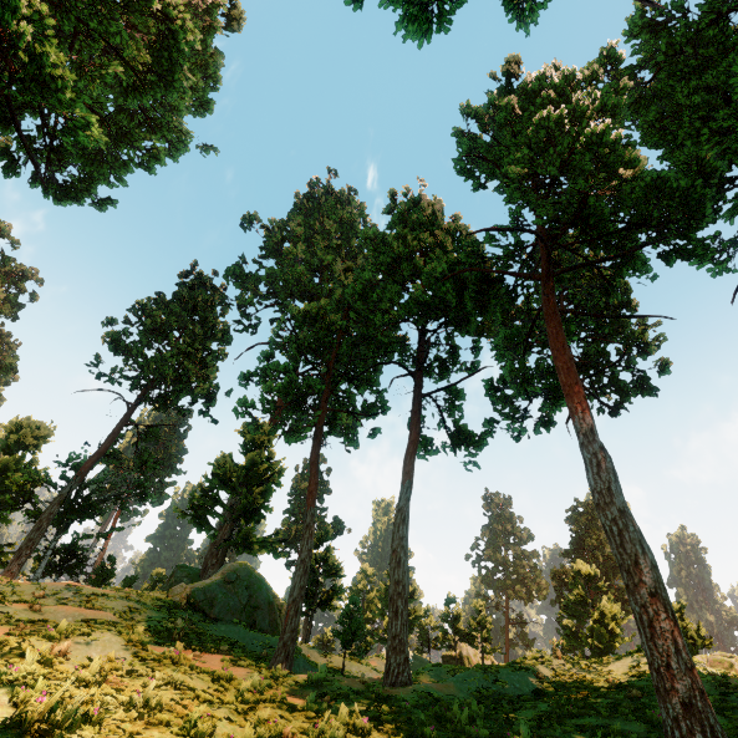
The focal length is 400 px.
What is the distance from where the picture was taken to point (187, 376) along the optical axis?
3213cm

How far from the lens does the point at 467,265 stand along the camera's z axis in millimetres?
20792

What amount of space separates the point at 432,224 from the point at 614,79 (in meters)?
11.3

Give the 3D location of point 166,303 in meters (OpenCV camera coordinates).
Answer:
(-18.59, -6.00, 37.16)

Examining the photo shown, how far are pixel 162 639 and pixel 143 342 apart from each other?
80.3 feet

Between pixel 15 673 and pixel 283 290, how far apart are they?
3803cm

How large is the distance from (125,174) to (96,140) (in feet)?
43.5

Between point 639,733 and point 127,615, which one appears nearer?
point 639,733

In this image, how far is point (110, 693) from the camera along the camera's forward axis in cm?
707

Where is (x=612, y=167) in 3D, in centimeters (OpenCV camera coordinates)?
(872, -718, 1428)

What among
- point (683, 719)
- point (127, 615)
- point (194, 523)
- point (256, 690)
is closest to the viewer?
point (683, 719)

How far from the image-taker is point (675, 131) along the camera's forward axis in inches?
675

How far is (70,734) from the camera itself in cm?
484

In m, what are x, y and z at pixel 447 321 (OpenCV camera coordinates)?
(4.19, -2.49, 21.21)

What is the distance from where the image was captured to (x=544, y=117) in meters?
14.9

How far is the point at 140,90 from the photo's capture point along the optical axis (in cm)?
1614

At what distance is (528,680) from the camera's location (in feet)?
43.9

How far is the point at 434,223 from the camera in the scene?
85.3ft

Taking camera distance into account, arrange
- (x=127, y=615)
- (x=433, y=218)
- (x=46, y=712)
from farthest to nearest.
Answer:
(x=433, y=218)
(x=127, y=615)
(x=46, y=712)

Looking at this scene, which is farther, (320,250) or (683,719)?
(320,250)

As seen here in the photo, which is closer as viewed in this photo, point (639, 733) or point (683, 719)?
point (683, 719)

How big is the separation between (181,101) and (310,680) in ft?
91.1

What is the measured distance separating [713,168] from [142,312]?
34710mm
